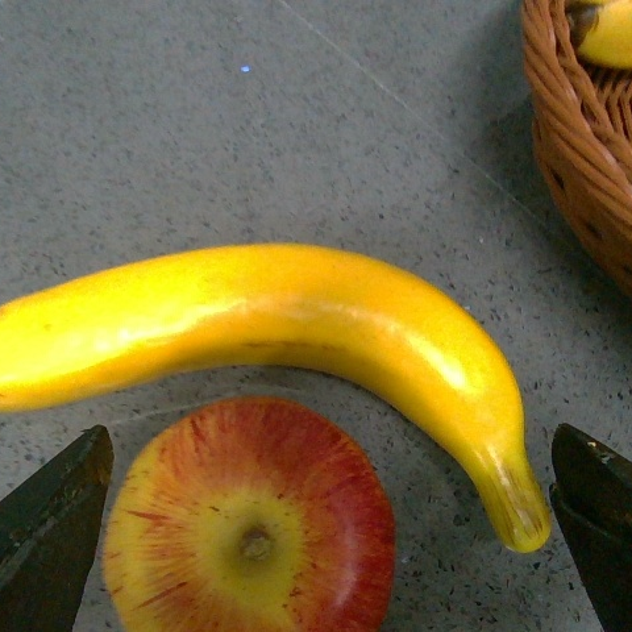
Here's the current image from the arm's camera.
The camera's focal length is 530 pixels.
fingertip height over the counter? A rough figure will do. 7 centimeters
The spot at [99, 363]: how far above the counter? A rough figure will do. 3 centimeters
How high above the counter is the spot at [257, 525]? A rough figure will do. 6 centimeters
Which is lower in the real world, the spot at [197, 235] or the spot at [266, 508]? the spot at [197, 235]
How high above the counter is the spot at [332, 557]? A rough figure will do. 6 centimeters
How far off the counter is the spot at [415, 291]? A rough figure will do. 4 centimeters
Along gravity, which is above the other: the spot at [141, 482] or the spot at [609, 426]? the spot at [141, 482]
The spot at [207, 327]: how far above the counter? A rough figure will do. 3 centimeters
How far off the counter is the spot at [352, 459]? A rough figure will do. 6 centimeters
